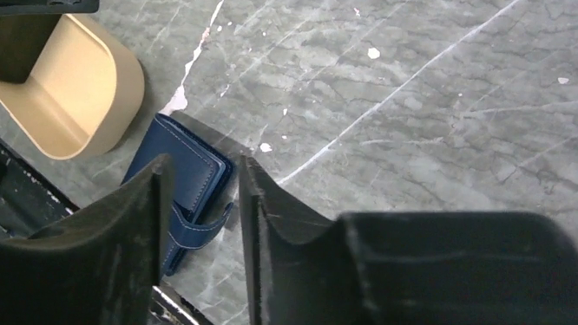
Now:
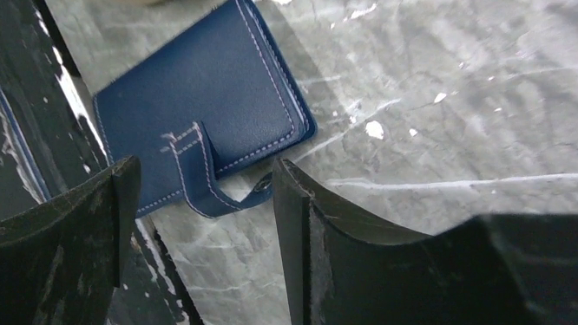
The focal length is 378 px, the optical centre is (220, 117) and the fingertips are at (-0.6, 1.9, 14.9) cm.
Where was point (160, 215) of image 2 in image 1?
[178, 281]
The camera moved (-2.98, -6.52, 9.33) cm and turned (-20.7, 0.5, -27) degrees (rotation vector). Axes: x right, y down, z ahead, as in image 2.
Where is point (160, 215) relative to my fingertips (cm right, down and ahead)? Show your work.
Same point in image 1: (178, 281)
Lens distortion: small
With the camera's turn undone = (178, 281) rotated by (20.7, -0.5, 27) degrees = (143, 106)
Parallax in y = 106 - 215 = -109 px
Pixels from centre = 106 - 117 = -11 px
Depth = (focal length · move down - pixels from centre · move ahead) / parallax = (378 · (-6.52) - (-11) · 9.33) / (-109) = (-2464.56 - (-102.63)) / (-109) = -2361.93 / (-109) = 21.7 cm
Right of the camera = (x - centre x) · depth / focal length = (160 - 220) · 21.7 / 378 = -3.4 cm
Down from the camera = (y - centre y) · depth / focal length = (215 - 117) · 21.7 / 378 = 5.6 cm
From the fingertips = (right, down, depth) - fingertips = (-3.4, 5.6, 21.7) - (-0.6, 1.9, 14.9) = (-2.8, 3.7, 6.8) cm
Is that point where the fingertips would close? no
